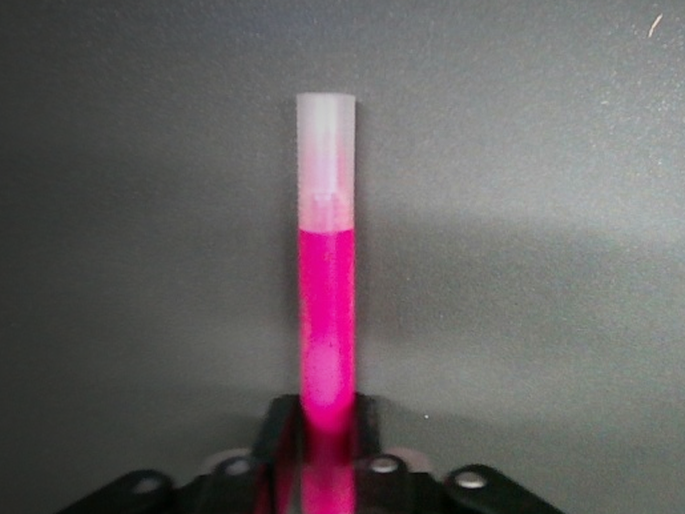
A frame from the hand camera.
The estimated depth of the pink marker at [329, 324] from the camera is 14.1 centimeters.
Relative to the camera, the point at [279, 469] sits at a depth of 13.4 centimeters.
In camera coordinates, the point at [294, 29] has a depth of 13.7 centimeters.
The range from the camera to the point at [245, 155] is 14.5 centimeters.
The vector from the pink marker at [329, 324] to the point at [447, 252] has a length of 4.1 centimeters.
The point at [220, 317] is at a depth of 15.7 centimeters.
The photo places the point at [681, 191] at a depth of 14.3 centimeters.
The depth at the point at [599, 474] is 16.6 centimeters.
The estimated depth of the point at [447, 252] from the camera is 15.0 centimeters.
